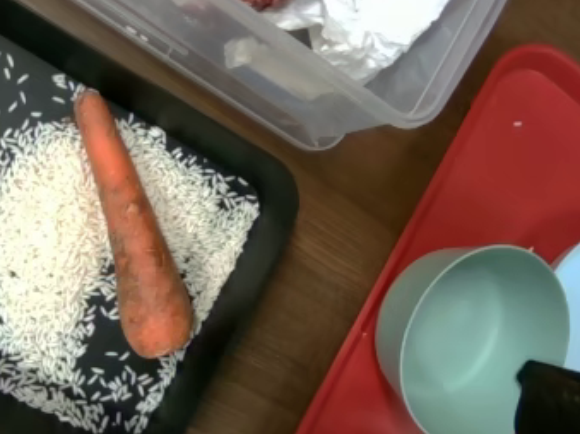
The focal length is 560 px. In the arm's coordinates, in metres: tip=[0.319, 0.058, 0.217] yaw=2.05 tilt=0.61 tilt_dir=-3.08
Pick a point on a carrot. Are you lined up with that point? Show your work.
Carrot: at (154, 301)
Going straight down, the gripper lands at: (146, 301)
Error right in the image: about 0.004 m
Error up in the image: about 0.000 m
Image right, in the arm's axes = (cos(yaw), sin(yaw)) = (cos(2.05), sin(2.05)) = (-0.461, 0.887)
Image up, in the arm's axes = (-sin(yaw), cos(yaw)) = (-0.887, -0.461)
Move = error right * image right + error up * image up = 0.004 * (-0.461, 0.887) + 0.000 * (-0.887, -0.461) = (-0.002, 0.004) m
Target = tip + move = (0.319, 0.058) + (-0.002, 0.004) = (0.317, 0.062) m
Distance to move = sqrt((-0.002)^2 + 0.004^2) = 0.004 m
Lined up (within 0.02 m)? 0.004 < 0.02, so yes
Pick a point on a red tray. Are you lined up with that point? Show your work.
Red tray: at (556, 171)
Going straight down, the gripper lands at: (146, 301)
Error right in the image: about 0.293 m
Error up in the image: about 0.085 m
Image right, in the arm's axes = (cos(yaw), sin(yaw)) = (cos(2.05), sin(2.05)) = (-0.461, 0.887)
Image up, in the arm's axes = (-sin(yaw), cos(yaw)) = (-0.887, -0.461)
Move = error right * image right + error up * image up = 0.293 * (-0.461, 0.887) + 0.085 * (-0.887, -0.461) = (-0.210, 0.221) m
Target = tip + move = (0.319, 0.058) + (-0.210, 0.221) = (0.109, 0.279) m
Distance to move = sqrt((-0.210)^2 + 0.221^2) = 0.305 m
Lined up (within 0.02 m)? 0.305 >= 0.02, so no
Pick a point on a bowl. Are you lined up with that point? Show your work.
Bowl: at (474, 318)
Going straight down, the gripper lands at: (146, 301)
Error right in the image: about 0.218 m
Error up in the image: about -0.018 m
Image right, in the arm's axes = (cos(yaw), sin(yaw)) = (cos(2.05), sin(2.05)) = (-0.461, 0.887)
Image up, in the arm's axes = (-sin(yaw), cos(yaw)) = (-0.887, -0.461)
Move = error right * image right + error up * image up = 0.218 * (-0.461, 0.887) + (-0.018) * (-0.887, -0.461) = (-0.085, 0.202) m
Target = tip + move = (0.319, 0.058) + (-0.085, 0.202) = (0.234, 0.260) m
Distance to move = sqrt((-0.085)^2 + 0.202^2) = 0.219 m
Lined up (within 0.02 m)? 0.219 >= 0.02, so no
